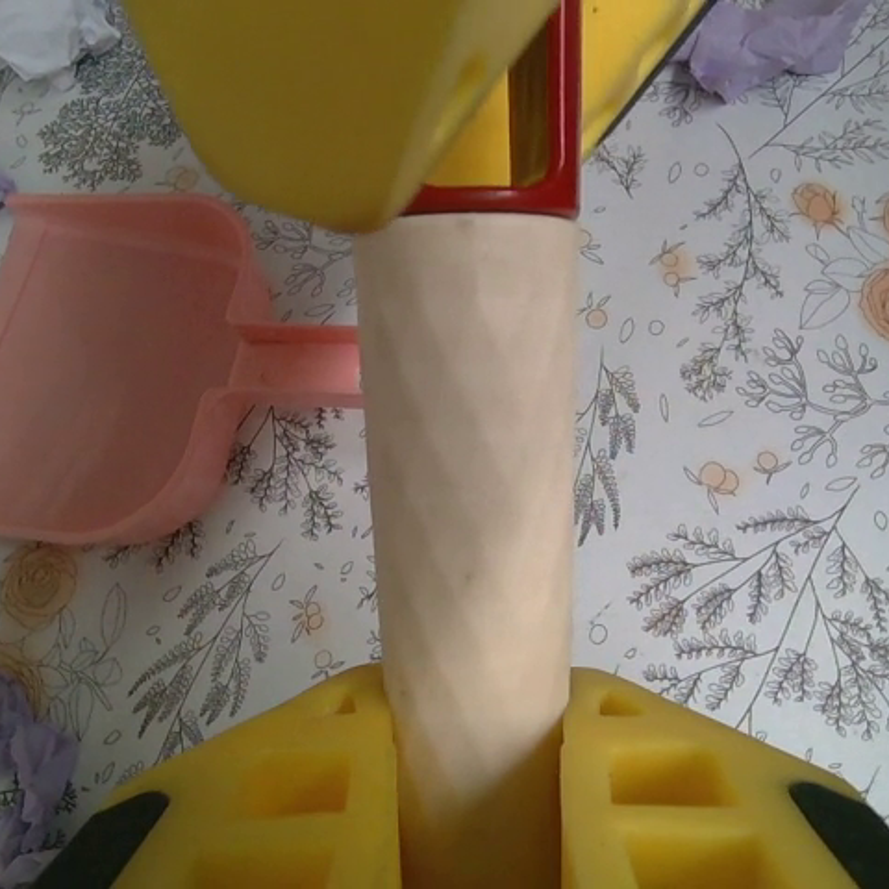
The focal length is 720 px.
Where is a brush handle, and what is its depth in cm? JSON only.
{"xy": [467, 295], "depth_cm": 6.5}
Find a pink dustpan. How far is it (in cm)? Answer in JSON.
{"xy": [126, 343], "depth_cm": 28.1}
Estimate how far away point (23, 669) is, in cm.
24.0
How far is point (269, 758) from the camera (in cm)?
6.8
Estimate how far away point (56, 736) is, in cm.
22.6
